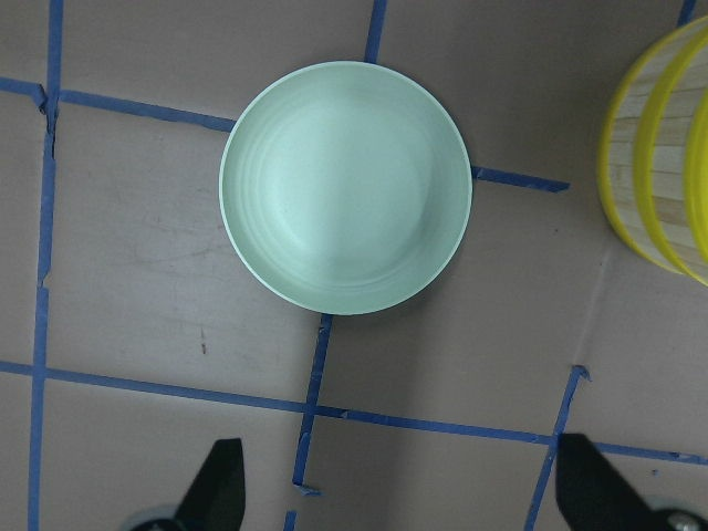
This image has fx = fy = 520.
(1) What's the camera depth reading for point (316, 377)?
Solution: 48.3 centimetres.
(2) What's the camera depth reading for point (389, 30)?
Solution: 40.2 centimetres.
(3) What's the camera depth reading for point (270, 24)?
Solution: 39.6 centimetres.
